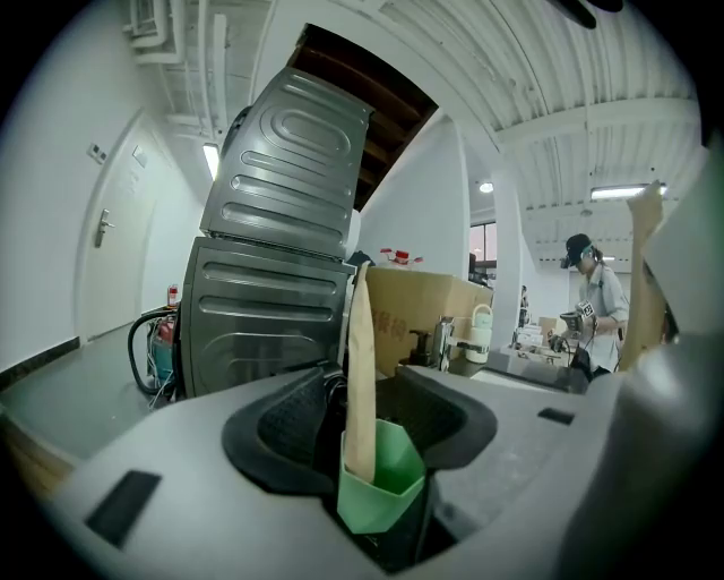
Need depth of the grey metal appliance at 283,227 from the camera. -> 47.7 cm.
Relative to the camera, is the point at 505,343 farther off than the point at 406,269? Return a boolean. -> True
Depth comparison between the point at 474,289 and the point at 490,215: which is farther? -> The point at 490,215.
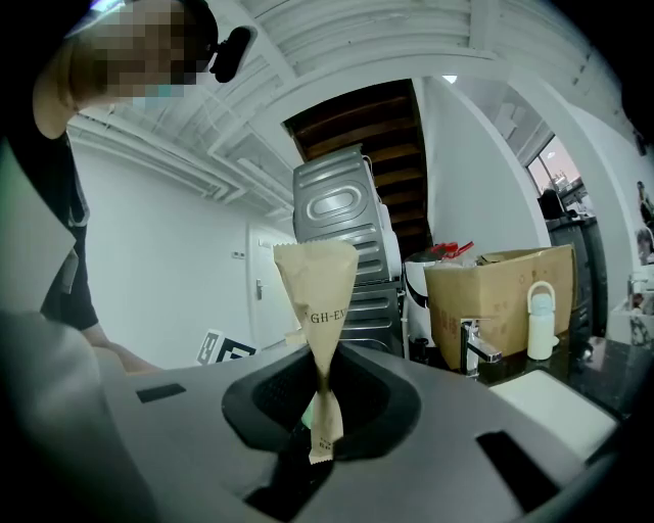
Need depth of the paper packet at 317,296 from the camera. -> 8.2 cm.
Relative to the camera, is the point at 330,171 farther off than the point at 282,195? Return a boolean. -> False
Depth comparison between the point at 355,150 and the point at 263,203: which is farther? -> The point at 263,203.
